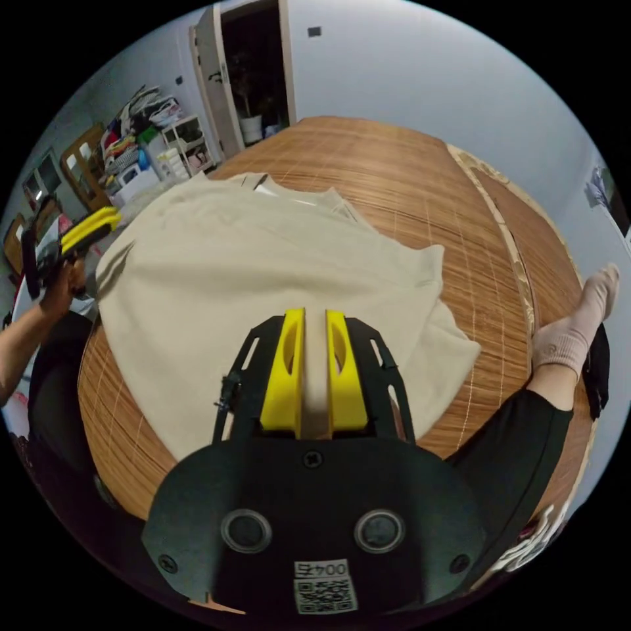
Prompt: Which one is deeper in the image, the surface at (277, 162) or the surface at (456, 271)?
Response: surface at (277, 162)

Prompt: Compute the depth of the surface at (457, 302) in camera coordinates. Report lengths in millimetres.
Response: 193

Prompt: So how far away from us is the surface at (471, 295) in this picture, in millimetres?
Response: 196

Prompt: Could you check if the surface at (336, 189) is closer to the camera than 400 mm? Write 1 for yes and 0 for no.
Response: 1

